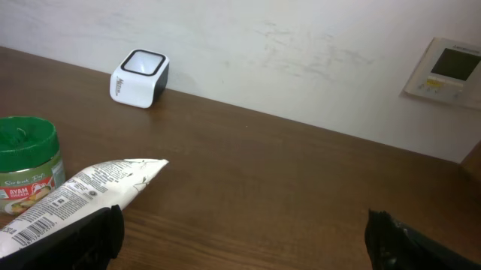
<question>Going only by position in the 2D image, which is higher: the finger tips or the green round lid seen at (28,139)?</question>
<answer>The green round lid seen at (28,139) is higher in the 2D image.</answer>
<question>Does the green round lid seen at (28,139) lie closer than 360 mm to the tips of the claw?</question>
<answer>yes</answer>
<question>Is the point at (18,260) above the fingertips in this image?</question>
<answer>No.</answer>
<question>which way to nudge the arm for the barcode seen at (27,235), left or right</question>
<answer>Should be left.</answer>
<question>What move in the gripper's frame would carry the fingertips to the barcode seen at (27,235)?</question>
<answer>You'd move 168 mm left, 82 mm down and 68 mm forward.</answer>
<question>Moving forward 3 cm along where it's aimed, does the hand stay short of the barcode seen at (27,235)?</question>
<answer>yes</answer>
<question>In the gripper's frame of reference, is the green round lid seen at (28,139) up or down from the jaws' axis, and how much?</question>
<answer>You'd move 31 mm down.</answer>
